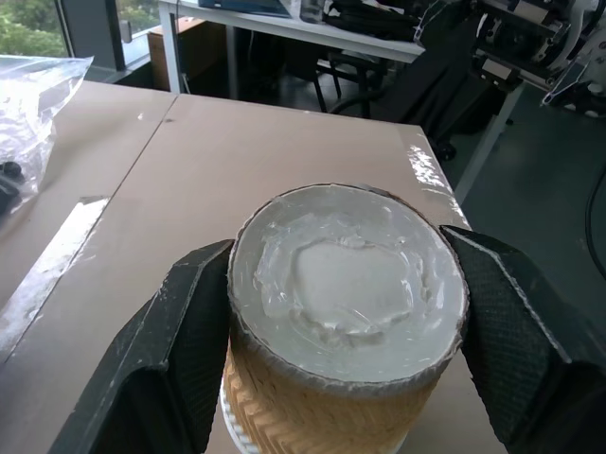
quick q: the spot at pixel column 350, row 46 under 52 centimeters from the cam?
a) Yes
b) No
Answer: b
Of the spot at pixel column 330, row 431 and the spot at pixel column 29, row 436, which sits deeper in the scene?
a) the spot at pixel column 330, row 431
b) the spot at pixel column 29, row 436
Answer: b
Where along the depth axis is the spot at pixel column 353, row 255, counting from the camera?
a) 6 centimeters
b) 9 centimeters
Answer: b
Is the spot at pixel column 294, row 31 less than 54 centimeters from the camera?
a) Yes
b) No
Answer: b
